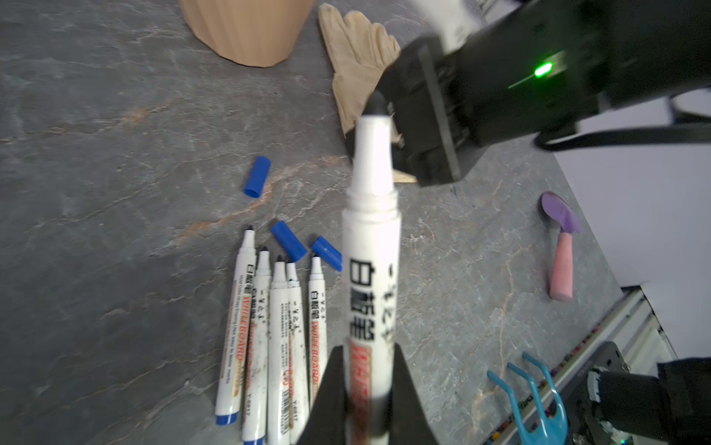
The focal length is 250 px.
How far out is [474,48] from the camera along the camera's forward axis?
0.398 feet

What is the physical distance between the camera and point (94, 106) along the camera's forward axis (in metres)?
0.190

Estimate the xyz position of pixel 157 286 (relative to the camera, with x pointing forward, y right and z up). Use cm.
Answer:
(17.3, -14.0, -4.4)

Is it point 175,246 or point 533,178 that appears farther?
point 533,178

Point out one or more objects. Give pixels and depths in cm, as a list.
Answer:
- table [96,115]: 18.9 cm

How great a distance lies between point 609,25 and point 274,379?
9.52 inches

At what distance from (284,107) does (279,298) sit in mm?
185

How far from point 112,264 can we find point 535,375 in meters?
0.425

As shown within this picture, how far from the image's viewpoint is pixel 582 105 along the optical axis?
0.333 ft

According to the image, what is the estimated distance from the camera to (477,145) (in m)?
0.138

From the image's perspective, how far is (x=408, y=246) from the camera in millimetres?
279

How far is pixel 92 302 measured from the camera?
15.6 centimetres

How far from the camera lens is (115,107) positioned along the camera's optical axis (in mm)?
196

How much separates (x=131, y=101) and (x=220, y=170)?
83mm

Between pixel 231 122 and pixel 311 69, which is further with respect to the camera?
pixel 311 69

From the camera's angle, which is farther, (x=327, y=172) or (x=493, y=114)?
(x=327, y=172)

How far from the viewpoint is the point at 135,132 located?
196 mm

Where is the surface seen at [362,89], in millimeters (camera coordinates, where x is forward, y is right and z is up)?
(315, 2, 152)
